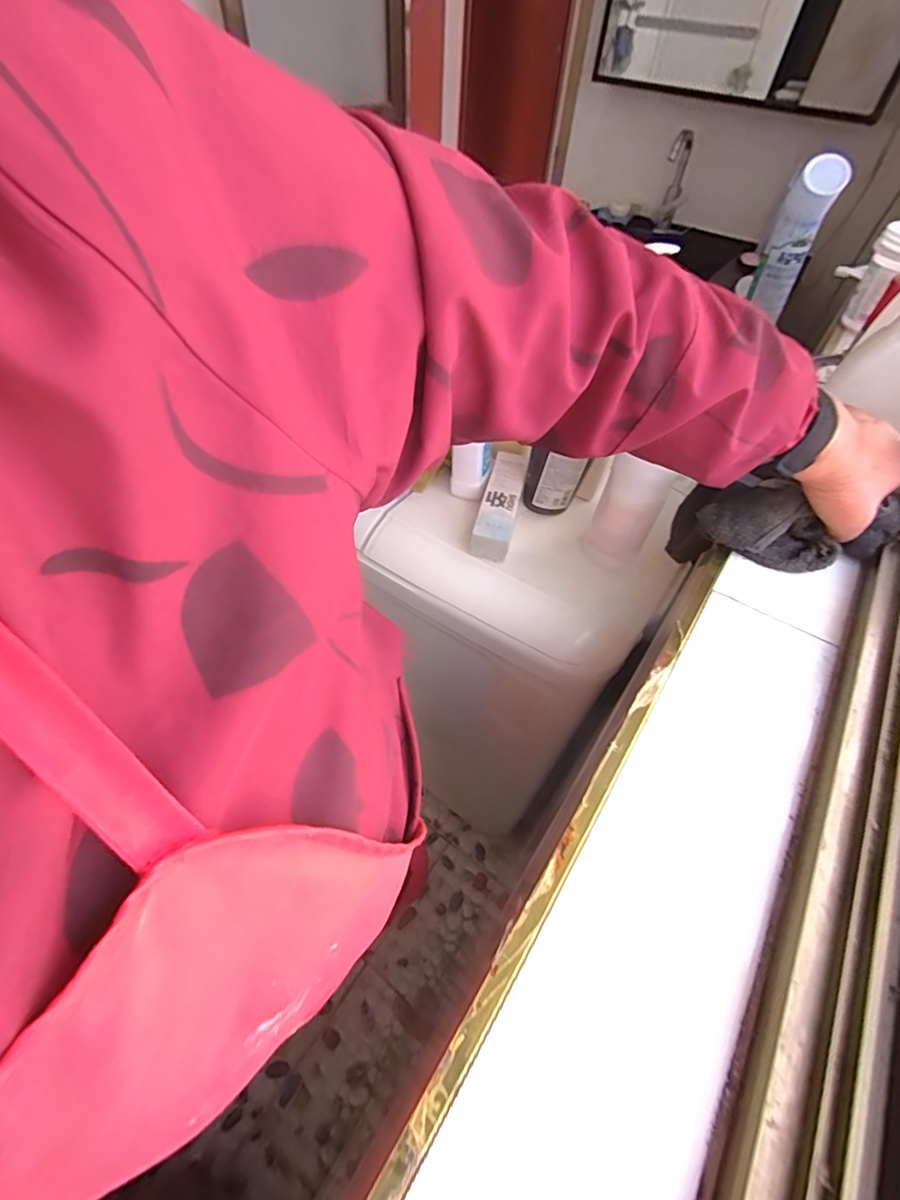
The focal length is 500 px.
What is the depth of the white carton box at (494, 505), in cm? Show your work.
Opposite edges: (514, 450), (484, 560)
Real size ≈ 14.5 cm
Apparent size = √((514 − 484)² + (560 − 450)²) = 114 px
Depth = focal length × real size ÷ apparent size = 500 × 14.5 ÷ 114 = 63.6 cm
